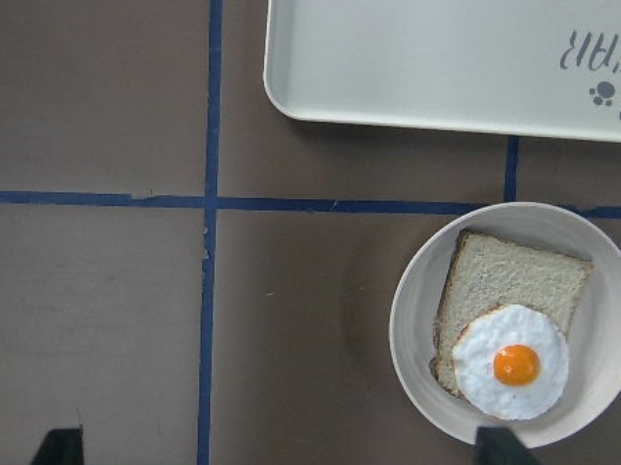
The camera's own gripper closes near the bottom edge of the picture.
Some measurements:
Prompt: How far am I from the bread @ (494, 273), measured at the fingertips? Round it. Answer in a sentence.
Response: The straight-line distance between the gripper tips and the bread @ (494, 273) is 39 cm.

